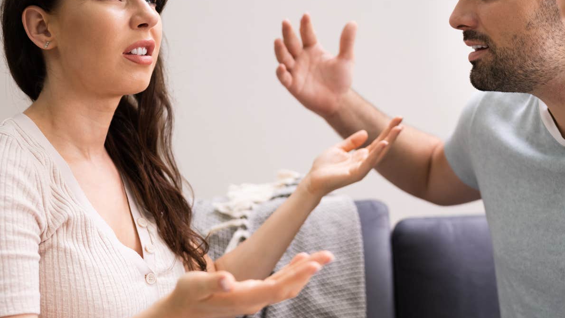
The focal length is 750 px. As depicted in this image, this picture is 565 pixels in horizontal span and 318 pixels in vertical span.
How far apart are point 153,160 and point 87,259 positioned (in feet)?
1.13

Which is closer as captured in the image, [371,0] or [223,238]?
[223,238]

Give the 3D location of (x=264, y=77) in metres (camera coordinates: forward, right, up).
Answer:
(2.57, -0.06, 0.28)

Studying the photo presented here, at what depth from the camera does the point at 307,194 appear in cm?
147

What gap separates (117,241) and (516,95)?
3.13ft

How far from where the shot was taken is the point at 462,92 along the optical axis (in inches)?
106

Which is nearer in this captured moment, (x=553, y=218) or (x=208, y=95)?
(x=553, y=218)

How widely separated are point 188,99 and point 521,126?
4.15ft

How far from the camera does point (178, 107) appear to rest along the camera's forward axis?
2.53m

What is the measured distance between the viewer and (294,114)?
8.56ft

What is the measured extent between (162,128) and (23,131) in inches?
14.1

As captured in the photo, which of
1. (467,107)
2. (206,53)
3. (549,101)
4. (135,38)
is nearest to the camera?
(135,38)

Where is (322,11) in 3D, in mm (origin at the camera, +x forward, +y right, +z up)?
(2584, 137, 507)

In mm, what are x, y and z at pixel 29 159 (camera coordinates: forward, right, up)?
(1101, -374, -1)

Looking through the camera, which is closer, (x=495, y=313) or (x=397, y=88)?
(x=495, y=313)

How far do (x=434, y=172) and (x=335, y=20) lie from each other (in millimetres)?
958

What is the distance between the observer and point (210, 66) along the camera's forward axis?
2.54 meters

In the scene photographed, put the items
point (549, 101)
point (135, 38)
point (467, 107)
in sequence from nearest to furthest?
point (135, 38)
point (549, 101)
point (467, 107)

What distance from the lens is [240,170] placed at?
2.60 metres

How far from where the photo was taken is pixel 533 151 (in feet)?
4.98

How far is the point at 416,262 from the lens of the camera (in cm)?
185

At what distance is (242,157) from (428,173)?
92 cm

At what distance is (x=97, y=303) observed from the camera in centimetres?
110
